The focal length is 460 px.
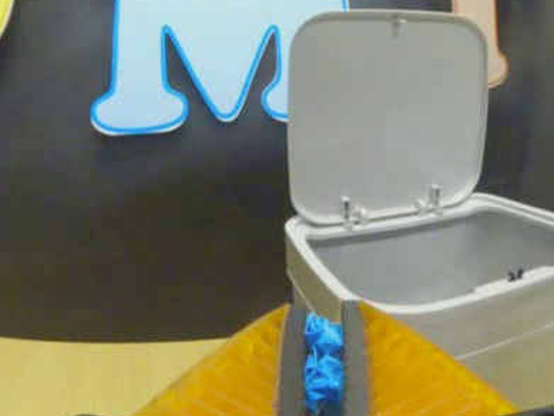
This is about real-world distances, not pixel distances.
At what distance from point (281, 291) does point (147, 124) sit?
14.45 inches

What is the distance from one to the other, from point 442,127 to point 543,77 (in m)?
0.549

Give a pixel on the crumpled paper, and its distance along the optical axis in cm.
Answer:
(323, 376), 10.9 cm

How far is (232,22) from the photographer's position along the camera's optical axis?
24.56 inches

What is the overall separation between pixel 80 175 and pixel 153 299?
0.246 m

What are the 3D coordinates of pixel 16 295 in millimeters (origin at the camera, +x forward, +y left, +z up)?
(653, 421, -188)

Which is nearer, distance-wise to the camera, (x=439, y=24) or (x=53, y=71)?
(x=439, y=24)

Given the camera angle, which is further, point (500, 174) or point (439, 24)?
point (500, 174)

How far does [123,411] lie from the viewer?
0.538m

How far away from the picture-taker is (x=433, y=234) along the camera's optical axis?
49.1 centimetres

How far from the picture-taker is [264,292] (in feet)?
2.439

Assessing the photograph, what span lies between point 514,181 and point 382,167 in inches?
21.51

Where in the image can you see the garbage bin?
(466, 284)

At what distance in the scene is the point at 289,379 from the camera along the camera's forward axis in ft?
0.331

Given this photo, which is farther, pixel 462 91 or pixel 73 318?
pixel 73 318

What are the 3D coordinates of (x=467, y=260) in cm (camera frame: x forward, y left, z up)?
(50.6, -22.1, -7.9)

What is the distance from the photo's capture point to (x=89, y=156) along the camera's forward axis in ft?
2.045

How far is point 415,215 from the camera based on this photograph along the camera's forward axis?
488 mm

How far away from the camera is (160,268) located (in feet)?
2.275
